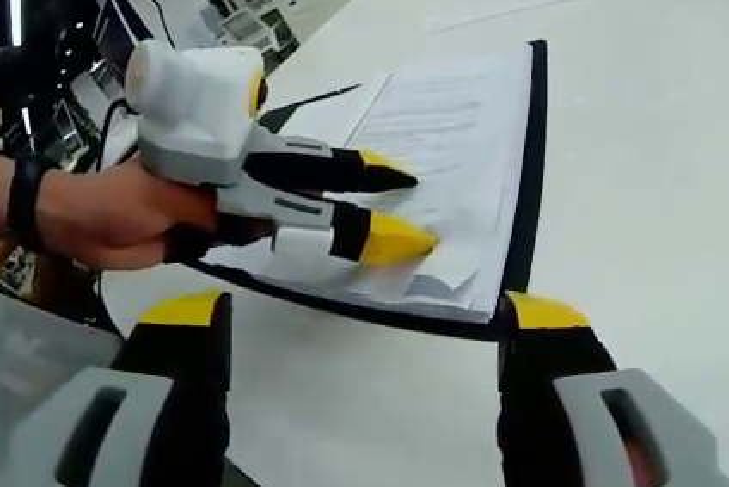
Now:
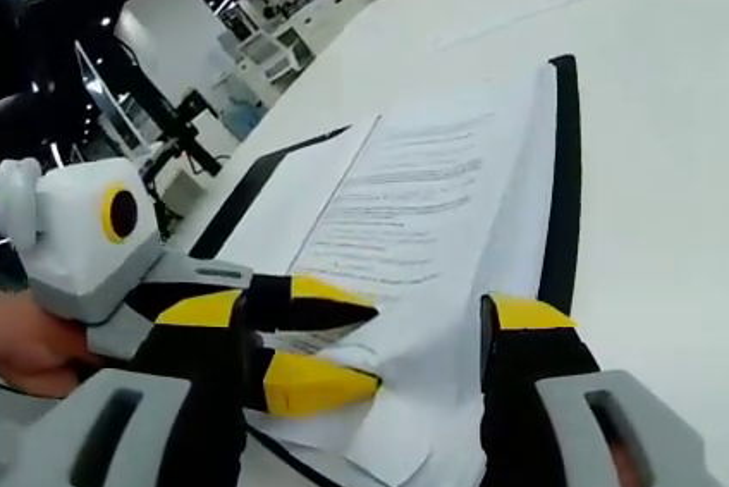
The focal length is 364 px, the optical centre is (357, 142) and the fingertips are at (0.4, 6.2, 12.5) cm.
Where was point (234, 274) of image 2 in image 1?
[316, 146]
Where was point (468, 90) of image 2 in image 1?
[466, 59]
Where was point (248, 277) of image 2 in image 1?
[328, 149]
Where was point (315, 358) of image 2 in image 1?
[388, 216]
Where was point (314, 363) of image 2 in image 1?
[388, 219]
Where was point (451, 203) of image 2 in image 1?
[461, 126]
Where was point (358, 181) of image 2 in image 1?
[380, 115]
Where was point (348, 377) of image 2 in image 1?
[414, 234]
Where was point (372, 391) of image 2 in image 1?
[430, 247]
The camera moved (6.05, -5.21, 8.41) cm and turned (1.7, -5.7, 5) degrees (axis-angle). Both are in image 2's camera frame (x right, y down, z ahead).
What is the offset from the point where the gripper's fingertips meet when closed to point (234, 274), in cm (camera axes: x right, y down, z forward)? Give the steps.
Same point in image 1: (316, 146)
Lens distortion: too large to triangulate
Depth by eye ≈ 18.8 cm
Right of the camera ≈ -6.9 cm
Down from the camera ≈ 7.5 cm
Offset = (right, down, depth) - fingertips = (-6.9, 7.5, 18.8) - (0.4, 6.2, 12.5) = (-7.3, 1.3, 6.3) cm
Would closing now pinch that exact spot? no
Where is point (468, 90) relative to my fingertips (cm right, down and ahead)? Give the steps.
Same point in image 1: (466, 59)
Lens distortion: too large to triangulate
Depth by eye ≈ 30.2 cm
Right of the camera ≈ 9.6 cm
Down from the camera ≈ -4.5 cm
Offset = (right, down, depth) - fingertips = (9.6, -4.5, 30.2) - (0.4, 6.2, 12.5) = (9.2, -10.7, 17.7) cm
Would closing now pinch that exact spot? no
